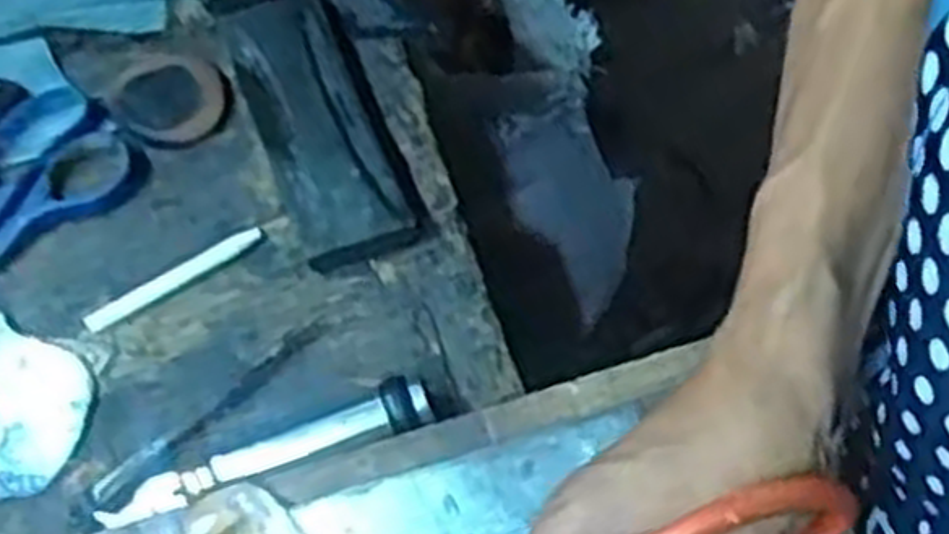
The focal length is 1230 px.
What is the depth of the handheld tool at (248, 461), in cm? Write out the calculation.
Edge pixels: (96, 510), (430, 395)
True size parallel to the image plane ≈ 14.6 cm
Size in pixels = √((430 − 96)² + (510 − 395)²) = 353 px
Depth = focal length × true size / size in pixels = 1230 × 14.6 / 353 = 50.9 cm
